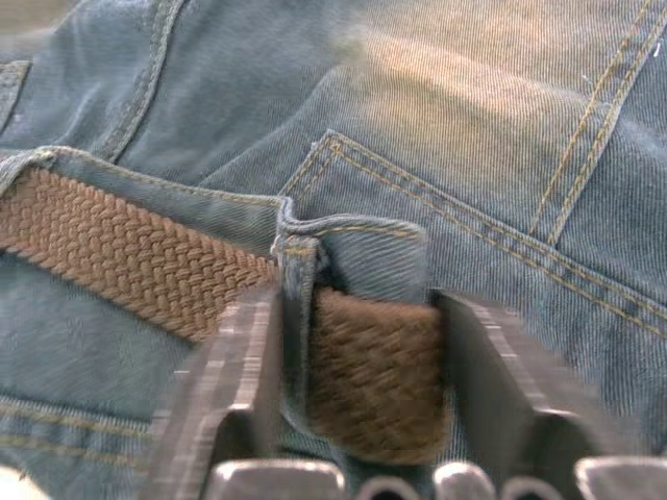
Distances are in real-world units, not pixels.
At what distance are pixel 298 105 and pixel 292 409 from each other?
0.384ft

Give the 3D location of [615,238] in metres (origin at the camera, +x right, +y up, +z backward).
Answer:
(0.085, 0.003, -0.123)

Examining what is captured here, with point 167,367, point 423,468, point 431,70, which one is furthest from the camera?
point 431,70

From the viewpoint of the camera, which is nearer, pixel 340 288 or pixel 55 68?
pixel 340 288

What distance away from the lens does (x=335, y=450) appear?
91 mm

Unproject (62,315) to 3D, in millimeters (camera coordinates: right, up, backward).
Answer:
(-81, -20, -120)

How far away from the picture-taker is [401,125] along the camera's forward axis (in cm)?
14.9

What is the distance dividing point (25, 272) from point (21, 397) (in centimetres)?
3.9

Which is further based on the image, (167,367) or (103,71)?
(103,71)

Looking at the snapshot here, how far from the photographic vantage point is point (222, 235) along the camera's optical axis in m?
0.14

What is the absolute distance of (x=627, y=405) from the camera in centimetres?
10.8

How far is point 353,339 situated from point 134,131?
0.14 m

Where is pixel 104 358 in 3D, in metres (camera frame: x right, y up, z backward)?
(-0.065, -0.031, -0.114)

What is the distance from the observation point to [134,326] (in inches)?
4.59

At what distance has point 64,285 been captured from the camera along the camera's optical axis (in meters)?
0.12

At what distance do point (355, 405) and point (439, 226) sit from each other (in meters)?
0.07

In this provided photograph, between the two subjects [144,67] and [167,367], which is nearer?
[167,367]

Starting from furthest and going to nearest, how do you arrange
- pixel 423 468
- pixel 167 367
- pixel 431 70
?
pixel 431 70
pixel 167 367
pixel 423 468

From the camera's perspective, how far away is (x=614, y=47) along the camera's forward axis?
148mm

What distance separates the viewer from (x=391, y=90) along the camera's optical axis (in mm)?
156

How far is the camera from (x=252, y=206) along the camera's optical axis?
14.0 cm

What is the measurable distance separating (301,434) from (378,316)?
0.04 metres

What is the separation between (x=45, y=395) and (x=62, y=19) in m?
0.19
